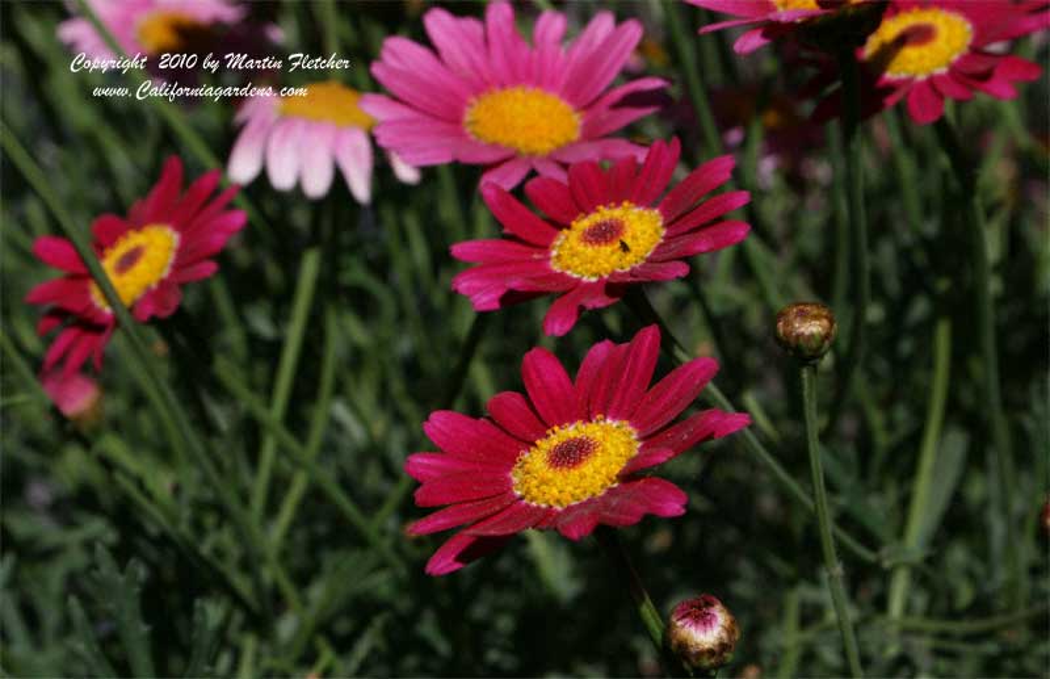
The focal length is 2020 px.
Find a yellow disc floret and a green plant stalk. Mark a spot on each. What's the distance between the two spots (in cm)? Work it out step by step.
Yellow disc floret: at (574, 462), depth ≈ 26.9 cm
Green plant stalk: at (986, 346), depth ≈ 32.9 cm
Gap in the image plane ≈ 7.0 cm
Depth gap = 32.9 − 26.9 = 6.0 cm
Distance = √(gap in the image plane² + depth gap²) = √(7.0² + 6.0²) = 9.2 cm
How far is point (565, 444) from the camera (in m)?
0.275
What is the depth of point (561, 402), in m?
0.279
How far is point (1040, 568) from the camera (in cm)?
38.0
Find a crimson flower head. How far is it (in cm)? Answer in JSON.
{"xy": [563, 449], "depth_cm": 27.3}
